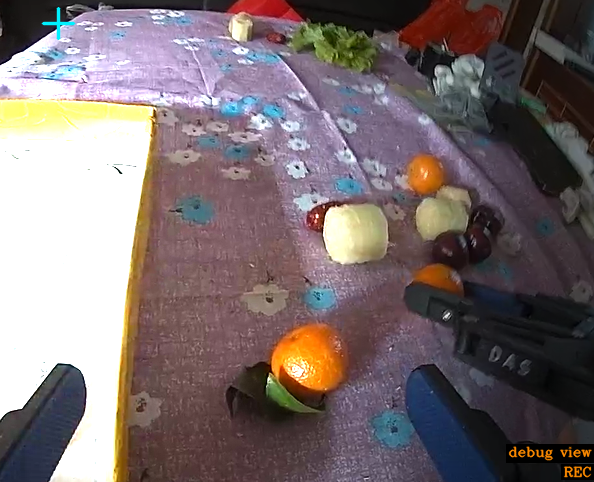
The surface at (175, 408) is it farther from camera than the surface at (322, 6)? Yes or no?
No.
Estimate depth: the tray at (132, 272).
About 16.7 cm.
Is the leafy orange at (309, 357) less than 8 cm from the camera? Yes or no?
No.
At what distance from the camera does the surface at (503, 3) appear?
About 153.7 cm.
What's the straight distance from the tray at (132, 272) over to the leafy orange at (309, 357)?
About 8.8 cm.
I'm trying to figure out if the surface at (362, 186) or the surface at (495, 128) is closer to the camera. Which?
The surface at (362, 186).
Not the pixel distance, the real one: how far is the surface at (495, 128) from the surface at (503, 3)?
About 165.4 cm.
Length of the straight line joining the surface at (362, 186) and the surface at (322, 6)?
About 129.7 cm.
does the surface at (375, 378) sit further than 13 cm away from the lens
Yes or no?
Yes.
